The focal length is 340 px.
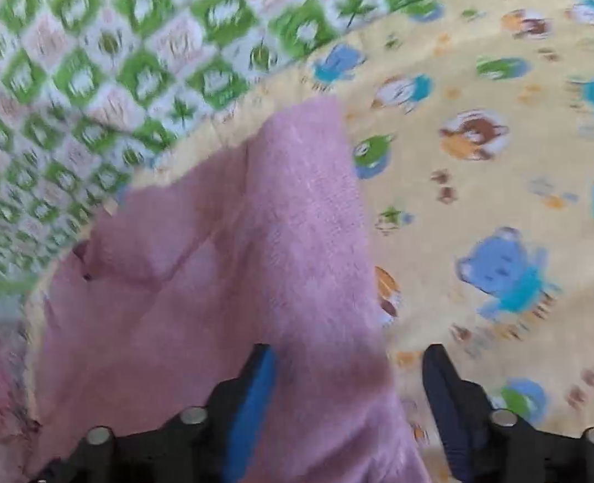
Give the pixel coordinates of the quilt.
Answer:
(75, 38)

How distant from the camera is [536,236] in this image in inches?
3.94

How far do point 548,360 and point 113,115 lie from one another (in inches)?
12.25

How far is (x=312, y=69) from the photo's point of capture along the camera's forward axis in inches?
7.88

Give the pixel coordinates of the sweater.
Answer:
(252,287)

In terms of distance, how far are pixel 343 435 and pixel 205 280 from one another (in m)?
0.11

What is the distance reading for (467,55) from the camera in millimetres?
142

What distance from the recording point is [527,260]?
10.1 centimetres

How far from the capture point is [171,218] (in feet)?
0.67

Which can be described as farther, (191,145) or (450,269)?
(191,145)

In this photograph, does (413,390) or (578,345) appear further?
(413,390)

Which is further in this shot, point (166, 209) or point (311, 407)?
point (166, 209)

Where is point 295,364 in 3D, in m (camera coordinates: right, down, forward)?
(-0.001, 0.045, 0.119)

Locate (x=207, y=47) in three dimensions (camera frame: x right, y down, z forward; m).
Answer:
(-0.067, -0.135, 0.204)

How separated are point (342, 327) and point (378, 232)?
46 mm

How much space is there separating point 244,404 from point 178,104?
23.0 centimetres

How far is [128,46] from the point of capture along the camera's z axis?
19.0 cm

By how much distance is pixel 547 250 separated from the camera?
0.10 meters

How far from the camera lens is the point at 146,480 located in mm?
63
